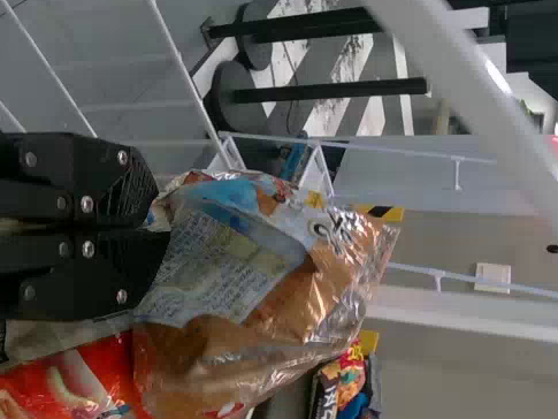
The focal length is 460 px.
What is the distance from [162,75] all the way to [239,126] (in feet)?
1.616

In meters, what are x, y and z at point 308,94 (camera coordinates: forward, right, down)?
(2.067, 0.139, -0.518)

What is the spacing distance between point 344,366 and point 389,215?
87.3 centimetres

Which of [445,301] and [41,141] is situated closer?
[41,141]

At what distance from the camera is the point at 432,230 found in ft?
5.774

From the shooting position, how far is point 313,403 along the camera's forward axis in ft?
3.582

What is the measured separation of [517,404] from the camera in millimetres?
1402

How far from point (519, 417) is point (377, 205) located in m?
0.995

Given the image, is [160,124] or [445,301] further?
[160,124]

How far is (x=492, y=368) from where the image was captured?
1.337 metres

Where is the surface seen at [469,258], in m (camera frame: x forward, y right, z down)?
(1.591, 0.695, 0.179)

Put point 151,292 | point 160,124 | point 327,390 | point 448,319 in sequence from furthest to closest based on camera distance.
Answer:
point 160,124 → point 327,390 → point 448,319 → point 151,292

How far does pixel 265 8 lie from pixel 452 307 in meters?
2.382

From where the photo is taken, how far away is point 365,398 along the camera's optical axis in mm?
1319

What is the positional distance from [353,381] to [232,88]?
1.450 meters

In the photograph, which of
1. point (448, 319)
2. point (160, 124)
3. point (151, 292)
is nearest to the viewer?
point (151, 292)

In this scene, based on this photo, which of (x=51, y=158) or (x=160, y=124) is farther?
(x=160, y=124)

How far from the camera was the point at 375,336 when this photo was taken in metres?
1.526

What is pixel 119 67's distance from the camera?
160.5 cm

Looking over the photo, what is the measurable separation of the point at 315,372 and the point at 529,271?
85.5 centimetres

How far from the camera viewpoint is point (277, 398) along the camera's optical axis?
37.46 inches

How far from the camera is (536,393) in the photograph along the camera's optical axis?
133.9 centimetres

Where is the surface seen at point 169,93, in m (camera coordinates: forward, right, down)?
(1.821, -0.421, -0.450)
